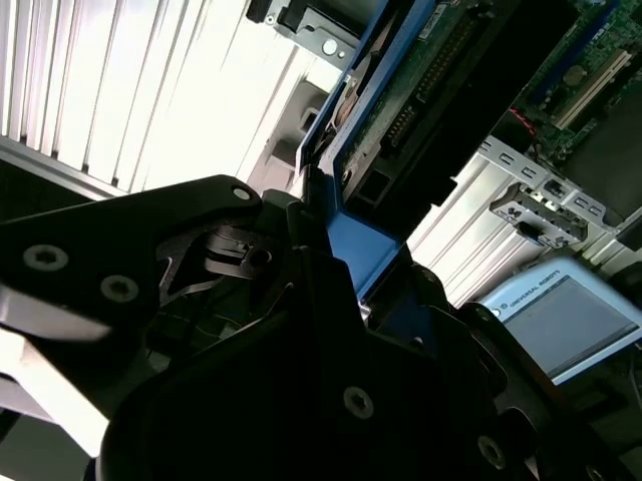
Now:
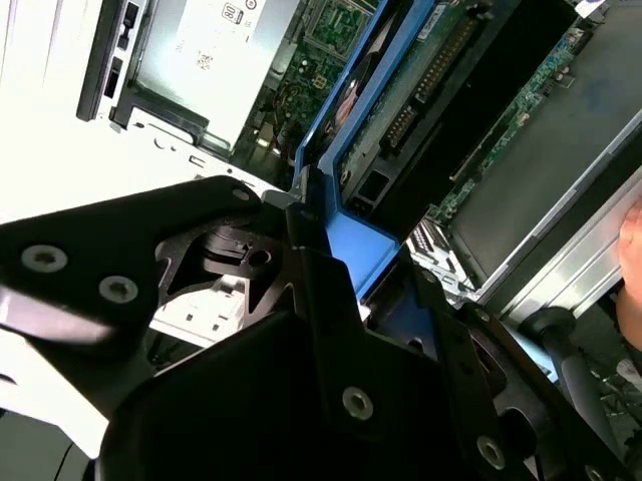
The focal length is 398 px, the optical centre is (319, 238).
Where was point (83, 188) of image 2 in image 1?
[186, 118]
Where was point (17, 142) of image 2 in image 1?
[126, 68]
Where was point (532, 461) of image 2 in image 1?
on the gripper
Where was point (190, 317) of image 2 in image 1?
hidden
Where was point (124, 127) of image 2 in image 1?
[294, 30]
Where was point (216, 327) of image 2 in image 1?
hidden
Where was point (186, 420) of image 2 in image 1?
on the gripper
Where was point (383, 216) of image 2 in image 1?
moved
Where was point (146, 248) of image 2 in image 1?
on the gripper
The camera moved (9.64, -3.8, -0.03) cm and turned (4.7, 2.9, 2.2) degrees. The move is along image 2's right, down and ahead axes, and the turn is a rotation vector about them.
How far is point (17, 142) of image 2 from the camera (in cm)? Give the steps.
Match in image 1: (126, 68)
Lens distortion: small
With the camera's turn undone = (126, 68) rotated by (-4.7, -2.9, -2.2) degrees = (101, 109)
Shift in x = 101 − 17 = 84 px
Pixels from centre = 101 − 319 = -218 px
Depth = (focal length × move right − pixels from centre × move ahead) ÷ shift = (398 × 9.64 − (-218) × (-0.03)) ÷ 84 = (3836.72 − 6.54) ÷ 84 = 3830.18 ÷ 84 = 45.6 cm
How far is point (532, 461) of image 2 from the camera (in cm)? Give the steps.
Match in image 1: it moves with the camera, so can't triangulate
Estimated depth ≈ 9.2 cm
